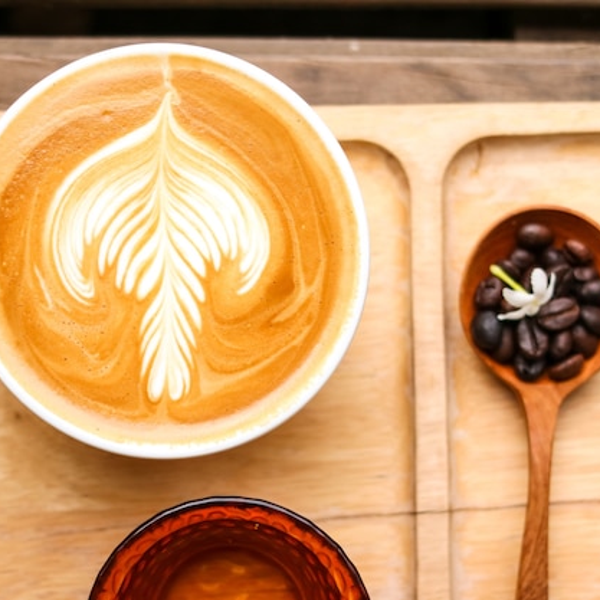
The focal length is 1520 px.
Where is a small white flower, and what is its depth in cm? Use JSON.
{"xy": [527, 298], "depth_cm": 43.0}
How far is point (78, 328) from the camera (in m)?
0.401
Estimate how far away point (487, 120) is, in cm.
44.4
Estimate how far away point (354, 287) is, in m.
0.404
